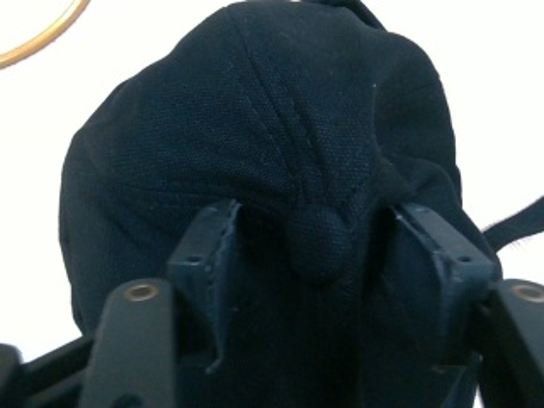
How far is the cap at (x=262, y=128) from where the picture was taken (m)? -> 0.09 m
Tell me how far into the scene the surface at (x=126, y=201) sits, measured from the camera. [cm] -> 11 cm
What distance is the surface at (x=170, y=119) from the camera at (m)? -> 0.10 m
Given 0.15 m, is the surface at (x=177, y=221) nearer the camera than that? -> Yep
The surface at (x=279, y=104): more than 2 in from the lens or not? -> Yep
